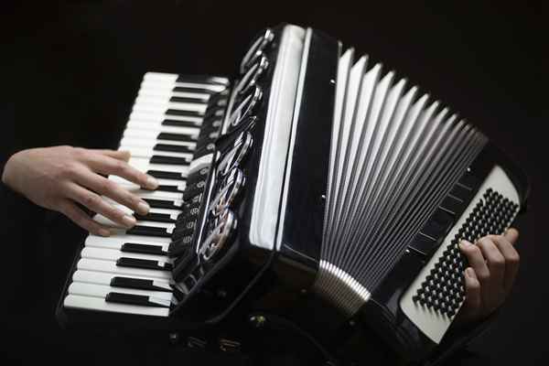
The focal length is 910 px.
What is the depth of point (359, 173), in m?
1.220
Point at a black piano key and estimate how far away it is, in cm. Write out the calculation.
Location: (131, 299)
Opposite edges: (105, 296), (168, 306)
Size in pixels = √((168 − 105)² + (306 − 296)²) = 64 px
Physical size ≈ 8.3 cm
Distance = focal length × physical size ÷ size in pixels = 910 × 8.3 ÷ 64 = 118.0 cm
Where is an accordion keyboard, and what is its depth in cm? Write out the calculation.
Location: (155, 231)
Opposite edges: (113, 310), (191, 78)
Size in pixels = √((191 − 113)² + (310 − 78)²) = 245 px
Physical size ≈ 34.6 cm
Distance = focal length × physical size ÷ size in pixels = 910 × 34.6 ÷ 245 = 128.5 cm
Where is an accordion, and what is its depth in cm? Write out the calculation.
Location: (295, 200)
Opposite edges: (86, 237), (522, 175)
Size in pixels = √((522 − 86)² + (237 − 175)²) = 440 px
Physical size ≈ 58.6 cm
Distance = focal length × physical size ÷ size in pixels = 910 × 58.6 ÷ 440 = 121.2 cm
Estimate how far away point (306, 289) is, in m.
1.108
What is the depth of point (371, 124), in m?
1.287
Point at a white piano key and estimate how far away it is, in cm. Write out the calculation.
Location: (112, 306)
Opposite edges: (64, 300), (168, 313)
Size in pixels = √((168 − 64)² + (313 − 300)²) = 105 px
Physical size ≈ 13.6 cm
Distance = focal length × physical size ÷ size in pixels = 910 × 13.6 ÷ 105 = 117.9 cm
